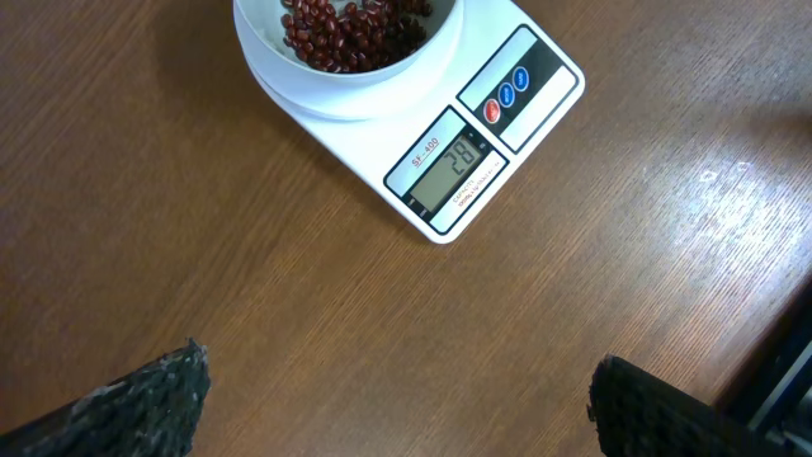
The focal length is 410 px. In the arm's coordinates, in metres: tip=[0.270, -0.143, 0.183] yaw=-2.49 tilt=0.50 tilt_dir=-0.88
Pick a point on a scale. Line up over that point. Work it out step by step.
Scale: pixel (489, 141)
Going straight down, the gripper lands at: (411, 289)
Error right in the picture ≈ 0.051 m
Error up in the picture ≈ 0.100 m
Picture right, in the arm's axes = (cos(yaw), sin(yaw)) = (cos(-2.49), sin(-2.49)) = (-0.795, -0.606)
Picture up, in the arm's axes = (-sin(yaw), cos(yaw)) = (0.606, -0.795)
Move = error right · picture right + error up · picture up = 0.051 · (-0.795, -0.606) + 0.100 · (0.606, -0.795) = (0.020, -0.110) m
Goal = tip + move = (0.270, -0.143) + (0.020, -0.110) = (0.290, -0.253) m
Length of the move = √(0.020² + (-0.110)²) = 0.112 m
Lined up already (within 0.02 m)? 0.112 ≥ 0.02, so no
